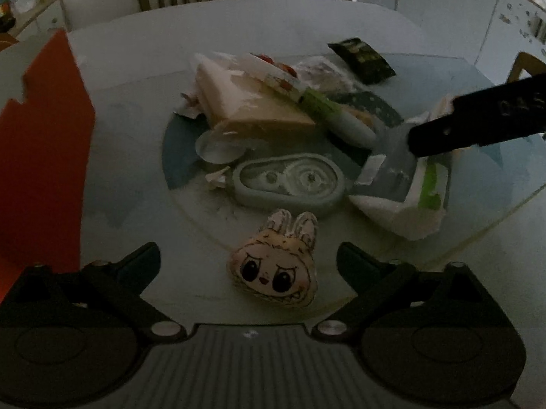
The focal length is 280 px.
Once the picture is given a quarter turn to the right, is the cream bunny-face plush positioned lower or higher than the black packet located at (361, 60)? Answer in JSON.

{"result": "higher"}

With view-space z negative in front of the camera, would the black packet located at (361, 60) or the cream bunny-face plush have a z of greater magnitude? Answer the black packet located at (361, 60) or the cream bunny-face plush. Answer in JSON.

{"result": "the black packet"}

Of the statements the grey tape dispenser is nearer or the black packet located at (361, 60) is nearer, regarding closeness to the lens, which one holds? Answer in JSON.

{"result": "the grey tape dispenser is nearer"}

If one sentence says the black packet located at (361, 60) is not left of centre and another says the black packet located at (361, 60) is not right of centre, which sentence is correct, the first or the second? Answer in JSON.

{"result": "the first"}

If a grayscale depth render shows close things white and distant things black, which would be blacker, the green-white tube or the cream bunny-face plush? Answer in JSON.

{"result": "the green-white tube"}

